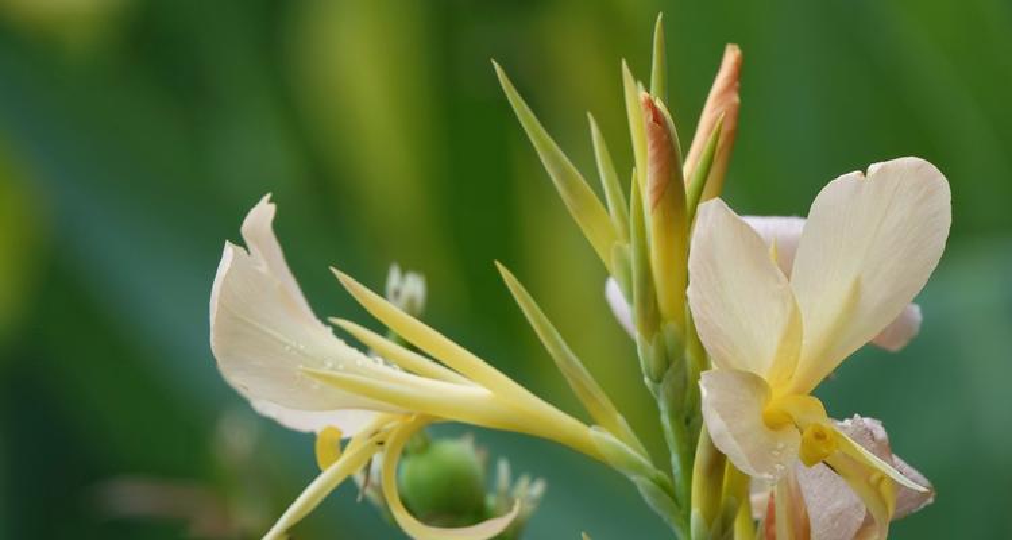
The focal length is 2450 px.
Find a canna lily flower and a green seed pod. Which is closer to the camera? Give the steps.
Canna lily flower: at (810, 317), depth ≈ 46.1 cm
Green seed pod: at (444, 482), depth ≈ 59.1 cm
Depths: 46.1 < 59.1
Answer: canna lily flower
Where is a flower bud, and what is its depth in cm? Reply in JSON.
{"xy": [667, 212], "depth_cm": 47.8}
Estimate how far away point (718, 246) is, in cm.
44.4
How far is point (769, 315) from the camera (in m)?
0.452
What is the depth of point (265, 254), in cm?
50.7
